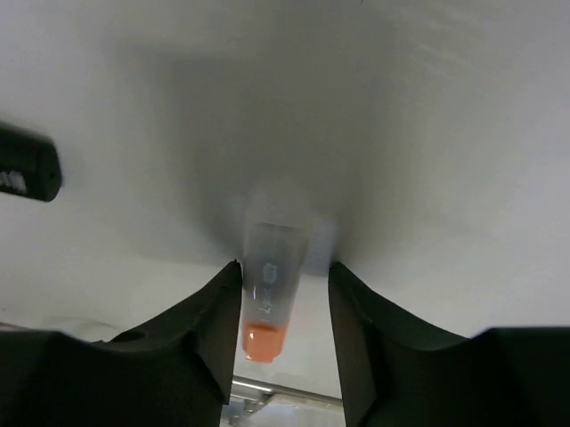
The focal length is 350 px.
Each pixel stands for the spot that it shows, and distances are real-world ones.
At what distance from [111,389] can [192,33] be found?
0.249 ft

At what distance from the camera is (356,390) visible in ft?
0.280

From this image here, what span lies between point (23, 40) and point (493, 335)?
118mm

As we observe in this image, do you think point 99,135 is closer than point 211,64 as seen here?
No

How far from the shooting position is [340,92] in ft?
0.294

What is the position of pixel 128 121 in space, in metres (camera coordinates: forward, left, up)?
(0.103, 0.048, 0.029)

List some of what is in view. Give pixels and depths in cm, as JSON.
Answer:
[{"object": "orange highlighter", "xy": [268, 298], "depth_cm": 15.2}]

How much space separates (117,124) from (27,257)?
0.362ft

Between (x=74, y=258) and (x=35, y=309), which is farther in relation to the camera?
(x=35, y=309)

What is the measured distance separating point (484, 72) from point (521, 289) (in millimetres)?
105

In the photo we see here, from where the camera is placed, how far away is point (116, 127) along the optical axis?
0.105m

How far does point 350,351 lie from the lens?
3.66 inches

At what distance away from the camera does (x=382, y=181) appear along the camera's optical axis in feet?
0.361

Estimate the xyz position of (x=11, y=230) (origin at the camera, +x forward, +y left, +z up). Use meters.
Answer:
(0.153, 0.123, -0.006)

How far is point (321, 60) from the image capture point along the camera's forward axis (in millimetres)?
84

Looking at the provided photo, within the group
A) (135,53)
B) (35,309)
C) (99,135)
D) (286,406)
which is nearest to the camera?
(135,53)

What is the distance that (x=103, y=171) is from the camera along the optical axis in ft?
0.392

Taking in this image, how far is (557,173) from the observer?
3.99 inches
